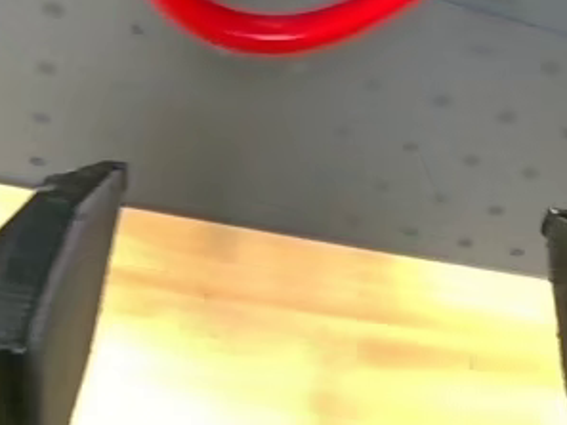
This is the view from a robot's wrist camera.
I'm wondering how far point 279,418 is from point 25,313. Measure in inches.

7in.

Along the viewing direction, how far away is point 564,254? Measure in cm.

12cm.

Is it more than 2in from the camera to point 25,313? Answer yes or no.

Yes.

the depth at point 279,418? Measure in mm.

245mm.

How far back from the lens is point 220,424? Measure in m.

0.24m.

